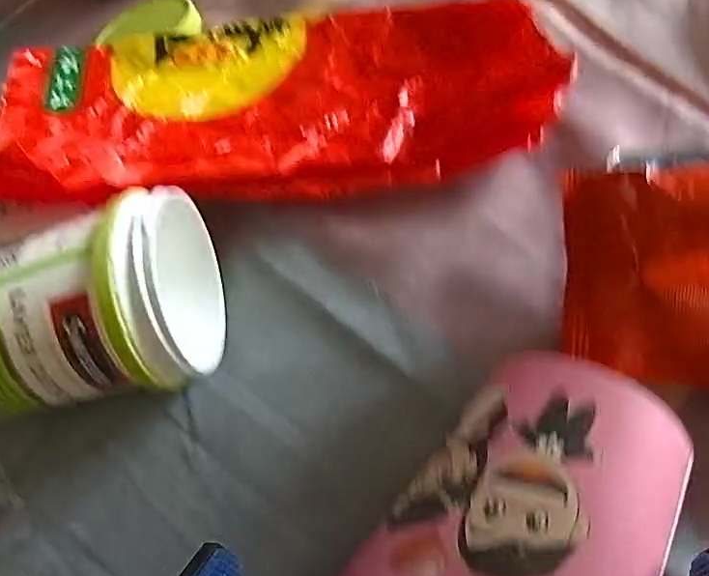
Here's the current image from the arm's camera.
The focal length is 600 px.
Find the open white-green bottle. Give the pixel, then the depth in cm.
82,306, 14.0 cm

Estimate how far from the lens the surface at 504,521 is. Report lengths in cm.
9.4 cm

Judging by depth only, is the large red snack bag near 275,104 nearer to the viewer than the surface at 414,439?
No

